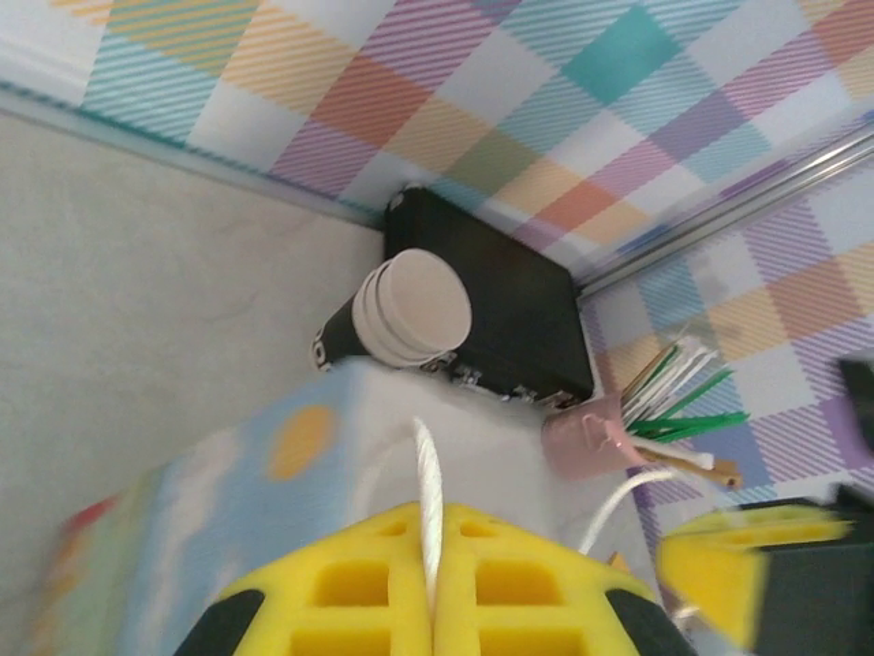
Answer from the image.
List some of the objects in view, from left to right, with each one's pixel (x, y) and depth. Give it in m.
white paper cup: [424, 302], 0.427 m
black case: [526, 339], 0.636 m
pink cup: [589, 439], 0.640 m
white straw: [705, 461], 0.523 m
green straw: [731, 418], 0.630 m

